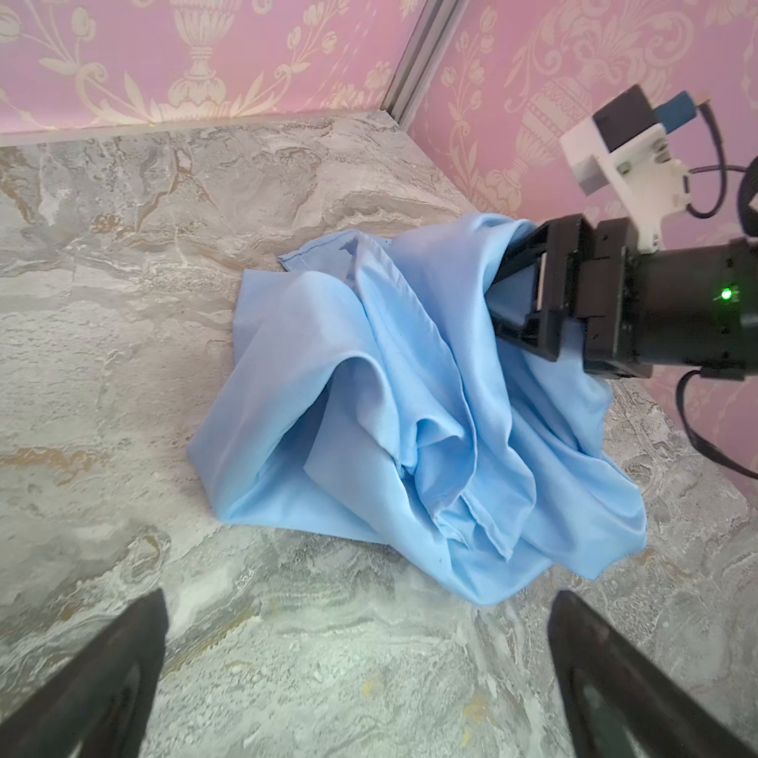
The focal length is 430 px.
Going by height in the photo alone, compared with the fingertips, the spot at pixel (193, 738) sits lower.
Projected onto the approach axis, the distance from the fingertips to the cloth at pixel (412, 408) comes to 5 inches.
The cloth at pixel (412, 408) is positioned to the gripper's right.
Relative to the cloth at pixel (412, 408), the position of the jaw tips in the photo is lower.
